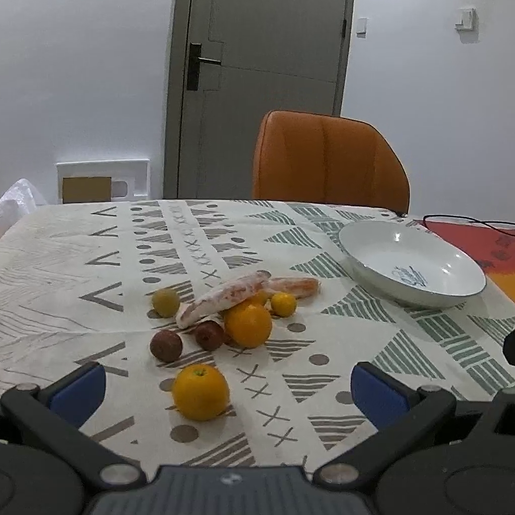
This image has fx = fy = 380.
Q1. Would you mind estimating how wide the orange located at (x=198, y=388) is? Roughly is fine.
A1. 37 millimeters

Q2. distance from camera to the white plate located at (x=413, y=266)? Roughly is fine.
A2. 480 millimeters

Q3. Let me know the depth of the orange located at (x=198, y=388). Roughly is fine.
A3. 233 millimeters

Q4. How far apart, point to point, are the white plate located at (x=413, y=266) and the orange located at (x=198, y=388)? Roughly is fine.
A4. 381 millimeters

